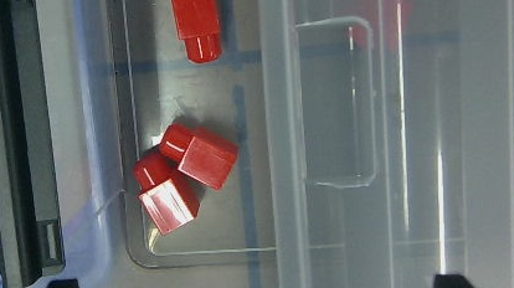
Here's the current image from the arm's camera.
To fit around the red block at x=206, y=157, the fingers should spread 0.037 meters.
